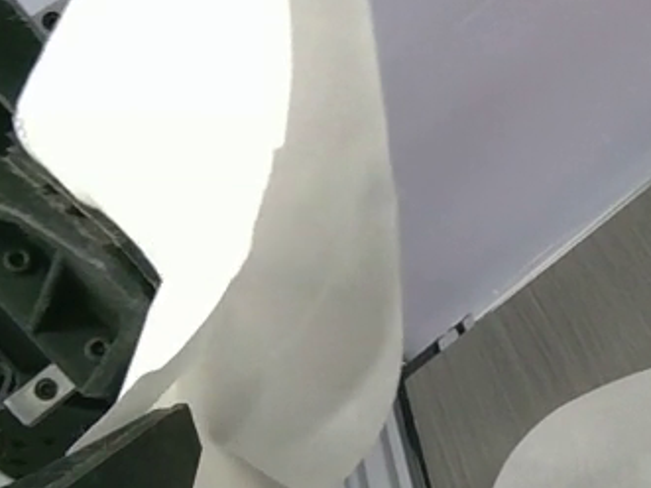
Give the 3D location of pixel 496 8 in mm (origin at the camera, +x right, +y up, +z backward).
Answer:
(132, 177, -655)

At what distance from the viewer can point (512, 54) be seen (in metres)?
0.674

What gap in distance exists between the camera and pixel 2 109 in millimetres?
227

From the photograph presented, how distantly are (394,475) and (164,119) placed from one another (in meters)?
0.559

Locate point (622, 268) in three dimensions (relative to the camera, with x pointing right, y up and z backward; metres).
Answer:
(0.224, -0.018, -0.618)

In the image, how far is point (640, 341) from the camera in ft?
1.841

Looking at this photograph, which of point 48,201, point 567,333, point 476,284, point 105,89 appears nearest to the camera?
point 105,89

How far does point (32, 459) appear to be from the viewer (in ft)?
1.167

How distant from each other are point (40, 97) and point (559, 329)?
513 mm

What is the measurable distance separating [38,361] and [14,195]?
6.9 centimetres

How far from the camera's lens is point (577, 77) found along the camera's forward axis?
0.687 meters

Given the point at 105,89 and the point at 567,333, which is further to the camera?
the point at 567,333

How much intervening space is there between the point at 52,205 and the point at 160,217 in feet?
0.172

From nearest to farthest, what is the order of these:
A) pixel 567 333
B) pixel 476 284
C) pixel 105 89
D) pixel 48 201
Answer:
1. pixel 105 89
2. pixel 48 201
3. pixel 567 333
4. pixel 476 284

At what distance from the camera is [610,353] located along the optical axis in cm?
57.5

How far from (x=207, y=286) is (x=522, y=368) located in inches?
20.80

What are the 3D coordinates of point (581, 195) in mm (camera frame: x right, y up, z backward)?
(229, 43, -746)

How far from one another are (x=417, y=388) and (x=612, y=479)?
1.566 ft

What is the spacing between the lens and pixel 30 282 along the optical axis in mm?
223

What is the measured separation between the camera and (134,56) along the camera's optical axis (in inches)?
6.18

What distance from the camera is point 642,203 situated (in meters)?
0.646
